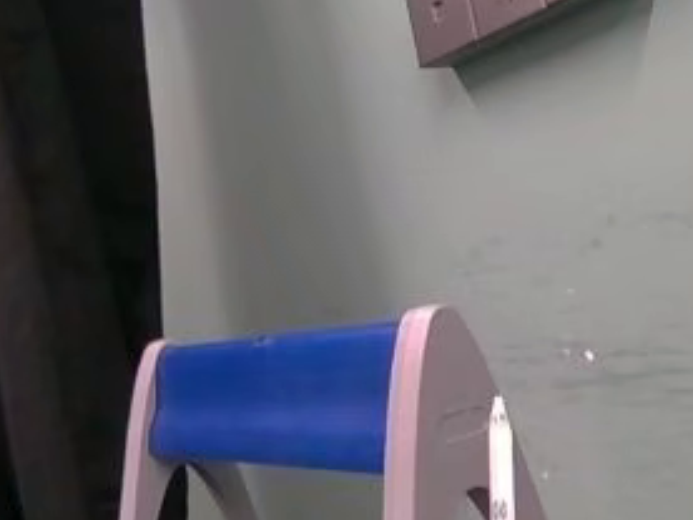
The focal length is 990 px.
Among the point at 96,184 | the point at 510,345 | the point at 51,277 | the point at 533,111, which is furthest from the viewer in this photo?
the point at 96,184

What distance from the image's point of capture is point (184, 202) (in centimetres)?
148.4

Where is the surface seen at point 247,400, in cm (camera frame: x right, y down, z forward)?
(-5.4, 7.7, 54.7)

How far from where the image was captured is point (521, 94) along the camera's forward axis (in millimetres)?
886

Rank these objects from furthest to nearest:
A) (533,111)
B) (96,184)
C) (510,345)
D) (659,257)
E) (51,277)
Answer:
(96,184) > (51,277) > (510,345) > (533,111) > (659,257)

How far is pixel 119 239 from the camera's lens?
1298mm

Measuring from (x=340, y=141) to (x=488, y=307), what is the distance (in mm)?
291

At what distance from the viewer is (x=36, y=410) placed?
0.985 meters

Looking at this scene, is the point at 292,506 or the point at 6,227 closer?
the point at 6,227

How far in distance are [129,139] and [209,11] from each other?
202 millimetres

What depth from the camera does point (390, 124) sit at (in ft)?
3.445

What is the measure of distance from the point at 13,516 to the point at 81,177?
0.371m

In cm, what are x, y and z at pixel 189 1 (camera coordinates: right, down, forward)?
(-21.3, -35.4, 138.2)

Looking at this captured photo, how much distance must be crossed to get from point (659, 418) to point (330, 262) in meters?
0.491

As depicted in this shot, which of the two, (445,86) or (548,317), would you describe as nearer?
(548,317)

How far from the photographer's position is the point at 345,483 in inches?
47.57

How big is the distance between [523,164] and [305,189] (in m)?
0.375

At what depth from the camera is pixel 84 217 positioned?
3.484 ft

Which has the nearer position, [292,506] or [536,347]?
[536,347]

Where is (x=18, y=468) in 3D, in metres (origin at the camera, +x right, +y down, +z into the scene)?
(-0.320, 0.206, 0.989)

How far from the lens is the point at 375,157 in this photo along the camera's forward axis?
3.555 feet

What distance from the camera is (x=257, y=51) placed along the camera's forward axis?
4.121 ft

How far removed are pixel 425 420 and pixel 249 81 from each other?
925 millimetres
